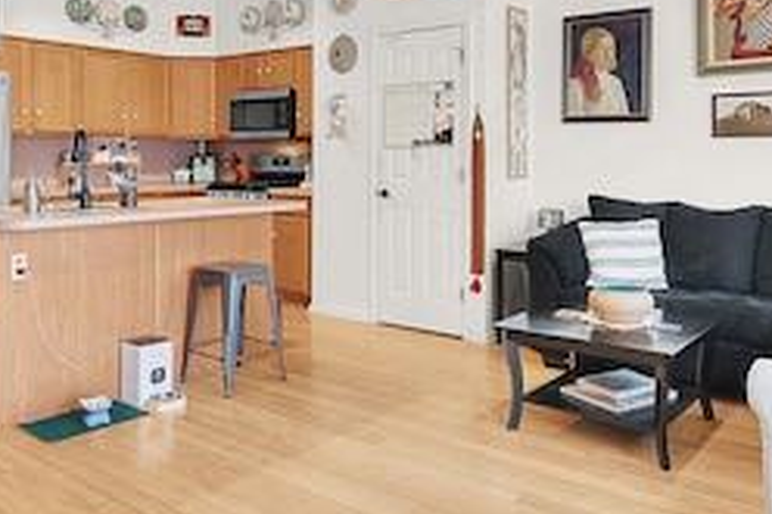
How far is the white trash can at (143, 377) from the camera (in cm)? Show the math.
Opposite edges: (146, 335), (146, 409)
Actual size ≈ 34.0 cm
Apparent size = 409 - 335 = 74 px
Focal length ≈ 780 px
Distance from the camera = focal length × actual size / apparent size = 780 × 34.0 / 74 = 358.4 cm
